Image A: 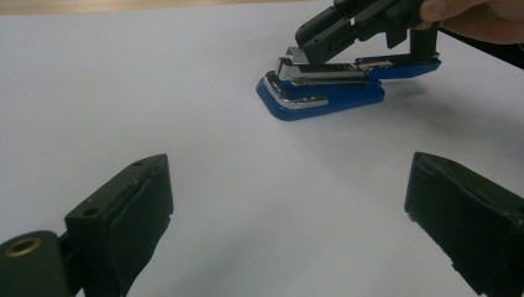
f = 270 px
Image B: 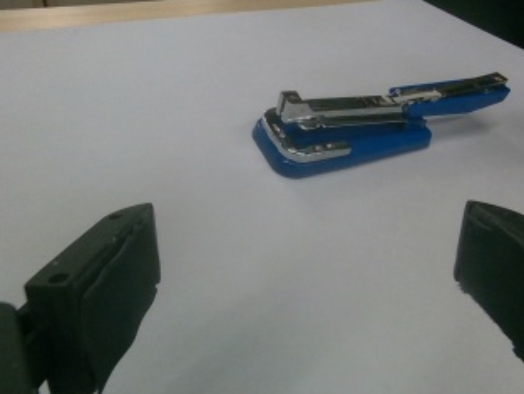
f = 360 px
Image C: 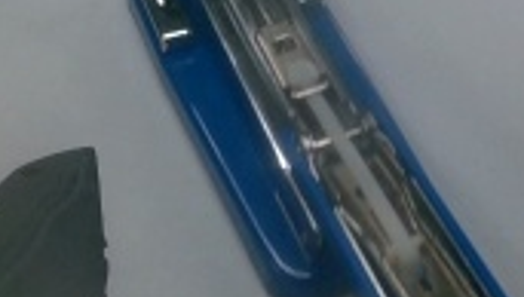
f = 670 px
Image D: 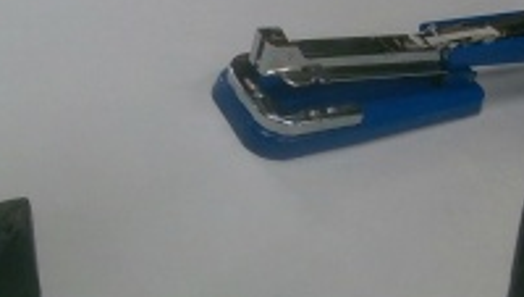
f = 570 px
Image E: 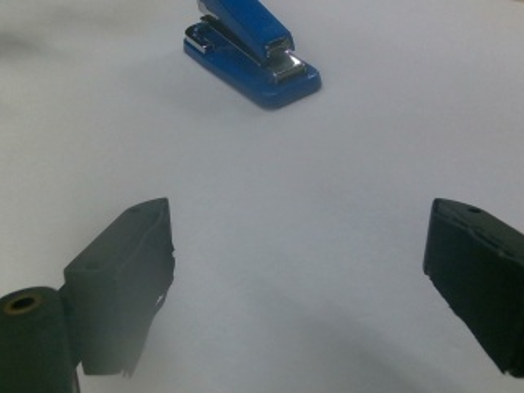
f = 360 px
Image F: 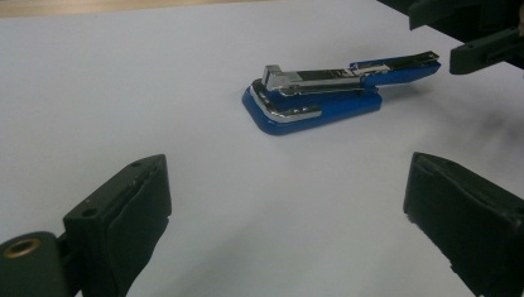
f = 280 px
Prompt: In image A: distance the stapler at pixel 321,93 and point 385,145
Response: Approximately 73 mm

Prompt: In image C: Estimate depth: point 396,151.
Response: Approximately 151 mm

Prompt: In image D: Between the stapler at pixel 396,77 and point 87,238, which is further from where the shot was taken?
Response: The stapler at pixel 396,77

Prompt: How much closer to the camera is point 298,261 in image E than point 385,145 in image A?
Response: 84 mm

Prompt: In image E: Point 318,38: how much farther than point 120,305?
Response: Approximately 237 mm

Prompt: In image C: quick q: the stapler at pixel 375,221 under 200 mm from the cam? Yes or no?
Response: Yes

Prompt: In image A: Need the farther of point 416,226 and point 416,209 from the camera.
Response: Point 416,226

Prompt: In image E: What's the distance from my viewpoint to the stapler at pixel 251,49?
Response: Approximately 247 mm

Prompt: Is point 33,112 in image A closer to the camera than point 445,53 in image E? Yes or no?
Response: Yes

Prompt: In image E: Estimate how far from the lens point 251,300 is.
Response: Approximately 146 mm

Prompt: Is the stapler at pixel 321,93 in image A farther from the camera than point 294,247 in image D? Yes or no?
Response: Yes

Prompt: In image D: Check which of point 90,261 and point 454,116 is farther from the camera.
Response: Point 454,116

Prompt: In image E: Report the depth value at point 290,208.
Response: Approximately 176 mm

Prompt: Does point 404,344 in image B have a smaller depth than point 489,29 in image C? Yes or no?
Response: Yes

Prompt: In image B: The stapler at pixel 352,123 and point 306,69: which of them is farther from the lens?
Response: Point 306,69

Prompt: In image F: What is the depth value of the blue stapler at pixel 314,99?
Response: Approximately 236 mm

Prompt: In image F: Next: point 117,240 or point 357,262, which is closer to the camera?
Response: Point 117,240

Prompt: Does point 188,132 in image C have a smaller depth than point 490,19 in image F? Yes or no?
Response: Yes

